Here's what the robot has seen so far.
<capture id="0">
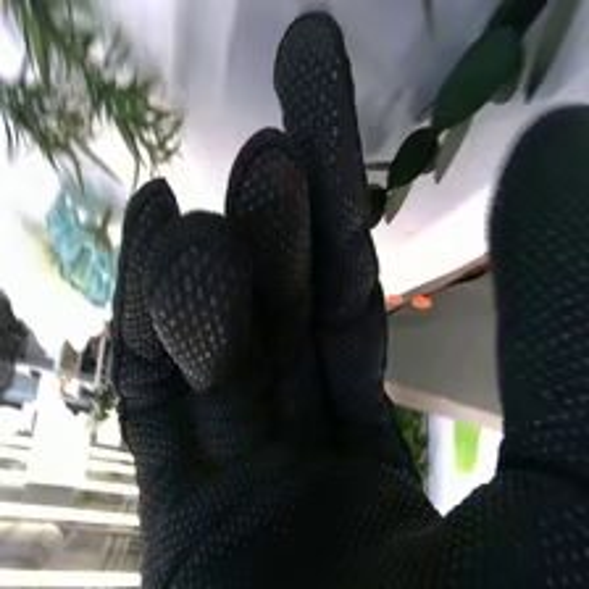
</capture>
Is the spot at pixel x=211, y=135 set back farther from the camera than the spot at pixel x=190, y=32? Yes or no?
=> yes
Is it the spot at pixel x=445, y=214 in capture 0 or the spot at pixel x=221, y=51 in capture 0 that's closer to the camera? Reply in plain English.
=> Between the spot at pixel x=445, y=214 in capture 0 and the spot at pixel x=221, y=51 in capture 0, the one that comes first in depth is the spot at pixel x=221, y=51 in capture 0.
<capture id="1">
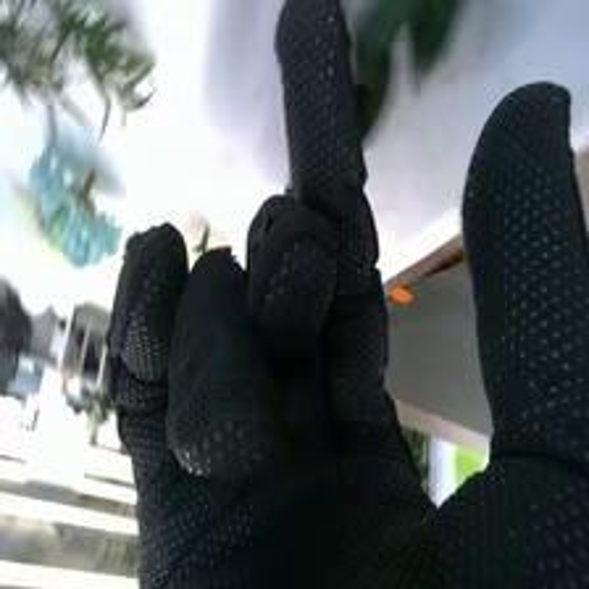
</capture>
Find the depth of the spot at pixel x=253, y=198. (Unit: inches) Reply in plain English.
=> From the viewpoint of this photo, the spot at pixel x=253, y=198 is 6.7 inches away.
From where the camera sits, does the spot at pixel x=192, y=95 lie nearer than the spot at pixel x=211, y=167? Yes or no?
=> yes
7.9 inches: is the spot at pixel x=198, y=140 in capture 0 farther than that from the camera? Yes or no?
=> no
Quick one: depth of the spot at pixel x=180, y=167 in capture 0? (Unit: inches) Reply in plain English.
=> The spot at pixel x=180, y=167 in capture 0 sits 5.3 inches from the camera.
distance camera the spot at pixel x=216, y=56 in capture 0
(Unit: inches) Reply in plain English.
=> The distance between the lens and the spot at pixel x=216, y=56 in capture 0 is 3.8 inches.
